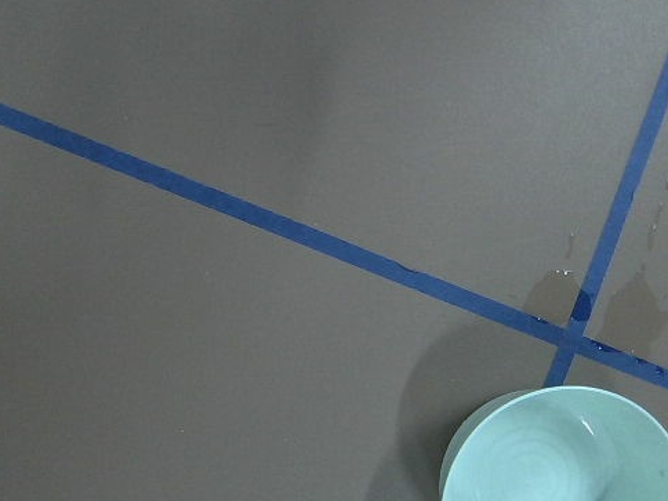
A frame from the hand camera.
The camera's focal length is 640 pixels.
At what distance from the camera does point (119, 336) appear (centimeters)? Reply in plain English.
In camera coordinates, point (119, 336) has a depth of 32.2 cm.
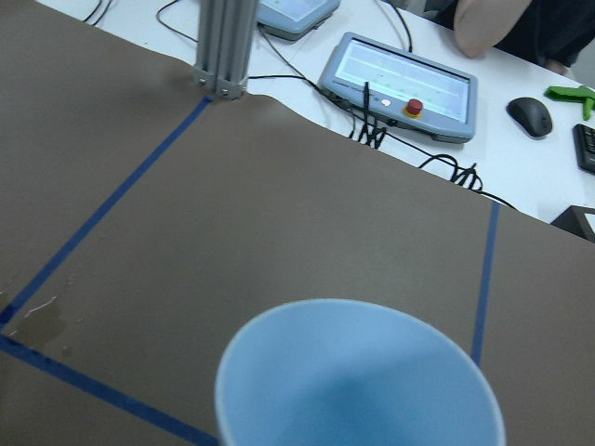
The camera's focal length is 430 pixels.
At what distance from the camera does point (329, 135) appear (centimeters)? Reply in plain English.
In camera coordinates, point (329, 135) has a depth of 56.8 cm.
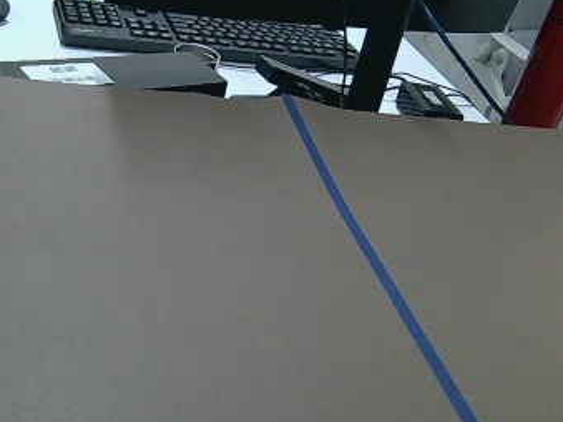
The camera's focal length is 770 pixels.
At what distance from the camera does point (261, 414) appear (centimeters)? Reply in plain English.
In camera coordinates, point (261, 414) has a depth of 39.1 cm.
